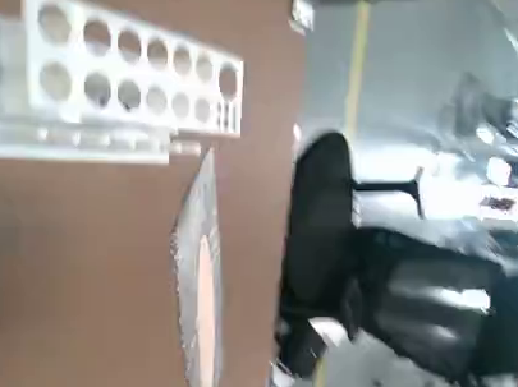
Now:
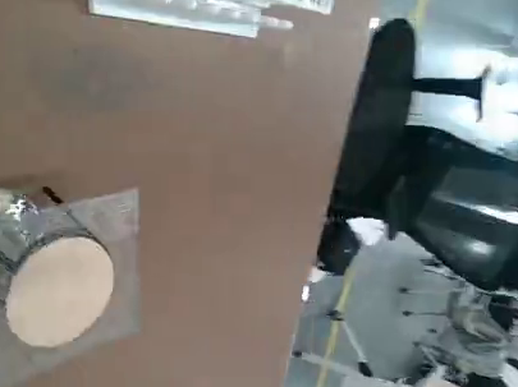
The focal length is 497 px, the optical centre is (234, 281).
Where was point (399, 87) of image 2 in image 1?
[339, 193]
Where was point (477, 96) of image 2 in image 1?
[415, 195]
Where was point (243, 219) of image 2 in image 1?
[176, 349]
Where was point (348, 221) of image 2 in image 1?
[311, 323]
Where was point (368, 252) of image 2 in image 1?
[336, 350]
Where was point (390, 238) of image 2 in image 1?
[351, 336]
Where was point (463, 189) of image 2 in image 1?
[415, 283]
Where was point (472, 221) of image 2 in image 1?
[429, 313]
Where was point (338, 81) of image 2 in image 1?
[264, 196]
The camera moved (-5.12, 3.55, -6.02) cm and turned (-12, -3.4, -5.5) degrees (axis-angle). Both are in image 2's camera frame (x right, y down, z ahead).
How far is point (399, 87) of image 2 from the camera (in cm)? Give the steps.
In image 1: (339, 193)
Lens distortion: small
With the camera's turn undone = (339, 193) rotated by (12, 3.4, 5.5) degrees = (392, 91)
Parallax in x = 392 - 399 = -7 px, too small to triangulate
Depth by eye ≈ 172.5 cm
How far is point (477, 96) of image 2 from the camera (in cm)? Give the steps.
In image 1: (415, 195)
Lens distortion: small
With the camera's turn undone = (415, 195) rotated by (12, 3.4, 5.5) degrees = (474, 100)
Parallax in y = 100 - 96 = 4 px, too small to triangulate
Depth by eye ≈ 158.5 cm
